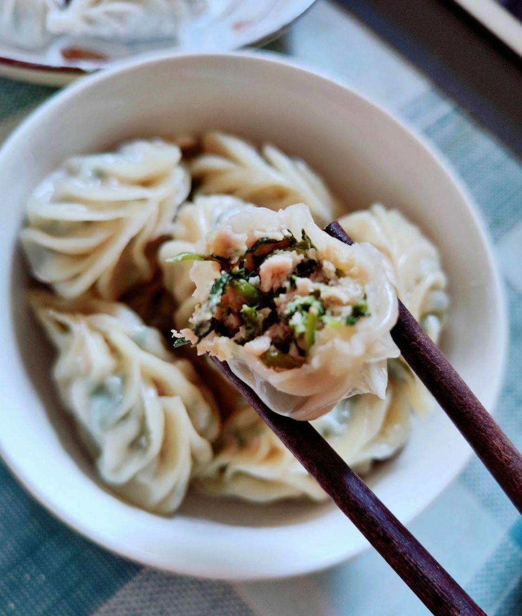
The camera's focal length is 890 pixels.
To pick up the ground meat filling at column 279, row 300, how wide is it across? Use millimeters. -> 31
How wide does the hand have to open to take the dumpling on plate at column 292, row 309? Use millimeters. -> 44
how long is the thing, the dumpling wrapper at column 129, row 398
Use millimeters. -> 64
